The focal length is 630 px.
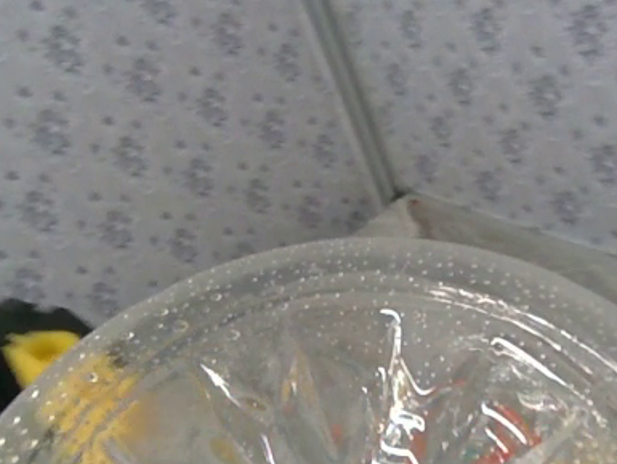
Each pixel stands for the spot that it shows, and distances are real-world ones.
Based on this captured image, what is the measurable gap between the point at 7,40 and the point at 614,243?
2.117ft

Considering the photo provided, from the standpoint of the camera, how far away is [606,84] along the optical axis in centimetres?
52.9

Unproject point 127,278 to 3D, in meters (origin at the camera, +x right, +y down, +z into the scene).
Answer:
(-0.218, 0.057, 0.771)

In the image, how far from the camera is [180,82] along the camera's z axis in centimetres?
74.8

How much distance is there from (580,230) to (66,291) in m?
0.58

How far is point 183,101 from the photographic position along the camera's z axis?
29.75 inches

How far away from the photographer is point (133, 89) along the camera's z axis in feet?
2.37

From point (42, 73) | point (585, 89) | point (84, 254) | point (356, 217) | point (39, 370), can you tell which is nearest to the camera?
point (39, 370)

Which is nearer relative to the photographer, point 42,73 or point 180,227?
point 42,73

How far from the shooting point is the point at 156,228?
774mm

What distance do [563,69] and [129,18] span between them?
1.492ft

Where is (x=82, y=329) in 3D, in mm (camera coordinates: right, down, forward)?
(-78, 34, 222)

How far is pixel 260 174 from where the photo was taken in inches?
32.64

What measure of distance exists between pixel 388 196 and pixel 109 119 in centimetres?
40.6

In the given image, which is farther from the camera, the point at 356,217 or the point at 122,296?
the point at 356,217

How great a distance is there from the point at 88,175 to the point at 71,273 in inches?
4.51

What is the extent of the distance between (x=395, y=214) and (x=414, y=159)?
79mm

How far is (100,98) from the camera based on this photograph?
707 mm

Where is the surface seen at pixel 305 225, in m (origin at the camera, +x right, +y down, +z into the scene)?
(-0.004, -0.008, 0.885)

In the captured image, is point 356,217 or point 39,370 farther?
point 356,217

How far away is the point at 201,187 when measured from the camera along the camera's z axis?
0.79 meters

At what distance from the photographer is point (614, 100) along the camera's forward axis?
1.744ft

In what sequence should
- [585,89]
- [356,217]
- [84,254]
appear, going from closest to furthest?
1. [585,89]
2. [84,254]
3. [356,217]
